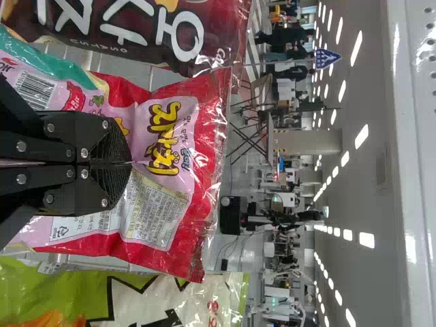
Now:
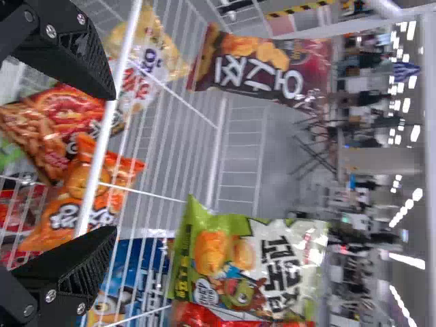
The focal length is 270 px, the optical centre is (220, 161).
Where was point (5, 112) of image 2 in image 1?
out of view
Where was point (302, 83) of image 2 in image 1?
[202, 35]
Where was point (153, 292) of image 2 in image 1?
out of view
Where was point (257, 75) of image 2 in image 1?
[122, 14]
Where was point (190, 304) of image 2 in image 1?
out of view
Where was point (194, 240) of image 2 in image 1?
out of view
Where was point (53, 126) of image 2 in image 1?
out of view
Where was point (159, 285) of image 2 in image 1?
out of view
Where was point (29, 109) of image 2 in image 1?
out of view
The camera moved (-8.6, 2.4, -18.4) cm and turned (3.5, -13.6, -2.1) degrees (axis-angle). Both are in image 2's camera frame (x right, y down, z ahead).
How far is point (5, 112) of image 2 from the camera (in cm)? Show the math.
Match in image 1: out of view, so can't triangulate
Depth ≈ 42.9 cm
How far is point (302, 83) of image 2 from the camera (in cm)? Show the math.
Match in image 1: (202, 35)
Lens distortion: small
Without the rotation = (202, 35) rotated by (-3.5, 13.6, 2.1) degrees = (271, 54)
Shift in x = 271 − 302 = -31 px
Pixels from centre = 271 − 220 = 51 px
Depth = (focal length × move right − pixels from centre × move ahead) / shift = (270 × (-8.6) − 51 × (-18.4)) / (-31) = (-2322 − (-938.4)) / (-31) = -1383.6 / (-31) = 44.6 cm
